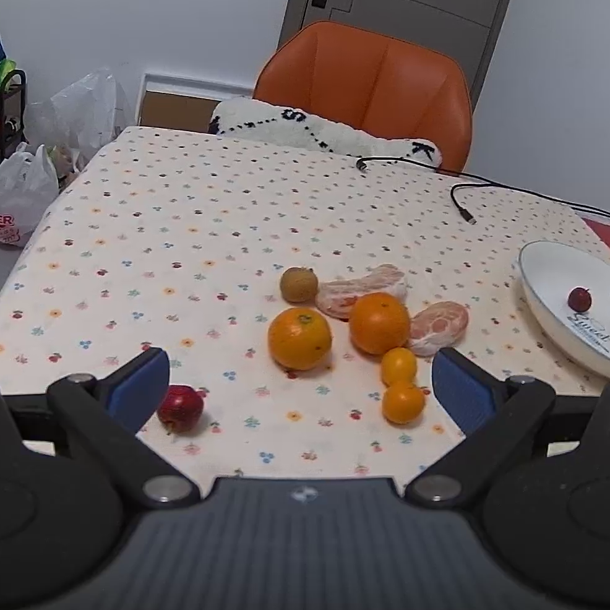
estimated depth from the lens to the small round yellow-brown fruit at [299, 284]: 31.8 cm
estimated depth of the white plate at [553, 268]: 42.9 cm
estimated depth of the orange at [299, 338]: 25.7 cm
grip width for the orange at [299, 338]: 3.7 cm
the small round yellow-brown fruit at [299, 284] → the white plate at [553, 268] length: 28.5 cm
